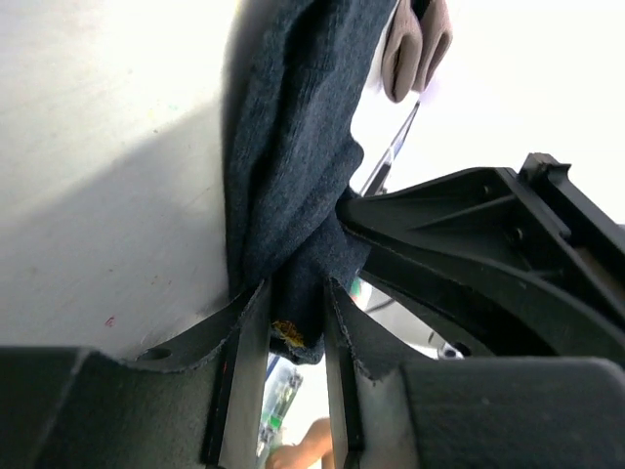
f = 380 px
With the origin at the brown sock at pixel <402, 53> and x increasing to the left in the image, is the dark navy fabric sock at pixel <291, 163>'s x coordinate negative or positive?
positive
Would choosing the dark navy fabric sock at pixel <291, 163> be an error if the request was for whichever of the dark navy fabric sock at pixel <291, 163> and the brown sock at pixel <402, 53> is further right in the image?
yes
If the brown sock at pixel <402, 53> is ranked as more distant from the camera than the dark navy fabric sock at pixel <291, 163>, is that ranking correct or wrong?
correct
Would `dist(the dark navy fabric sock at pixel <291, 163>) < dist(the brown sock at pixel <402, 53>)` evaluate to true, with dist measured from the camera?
yes
